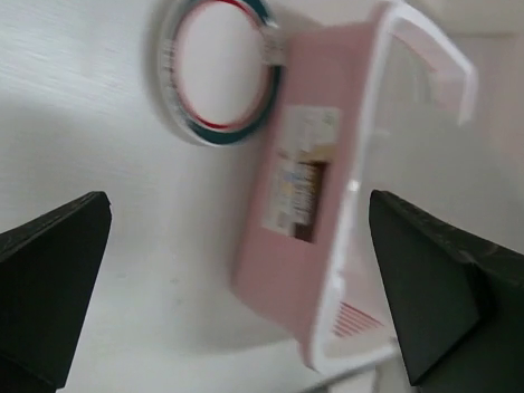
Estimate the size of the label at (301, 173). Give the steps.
True size: about 14.8 cm
Edge pixels: (289, 236), (314, 106)
Size in the image = sqrt((314 - 289)^2 + (236 - 106)^2) = 132 px
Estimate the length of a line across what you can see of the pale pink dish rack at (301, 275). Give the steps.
True size: about 38.2 cm
Edge pixels: (312, 366), (398, 2)
Size in the image = sqrt((398 - 312)^2 + (366 - 2)^2) = 374 px
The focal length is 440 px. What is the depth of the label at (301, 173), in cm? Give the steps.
Depth = focal length * true size / size in the image = 440 * 14.8 / 132 = 49.3 cm
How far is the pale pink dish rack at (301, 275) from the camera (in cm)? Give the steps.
Depth = focal length * true size / size in the image = 440 * 38.2 / 374 = 44.9 cm
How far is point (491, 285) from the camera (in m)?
0.074
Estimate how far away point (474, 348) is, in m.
0.080
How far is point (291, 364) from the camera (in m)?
0.678
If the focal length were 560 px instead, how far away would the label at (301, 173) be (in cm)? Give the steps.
Depth = focal length * true size / size in the image = 560 * 14.8 / 132 = 62.8 cm
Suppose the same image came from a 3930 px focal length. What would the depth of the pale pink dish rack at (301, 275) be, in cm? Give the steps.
Depth = focal length * true size / size in the image = 3930 * 38.2 / 374 = 401.4 cm
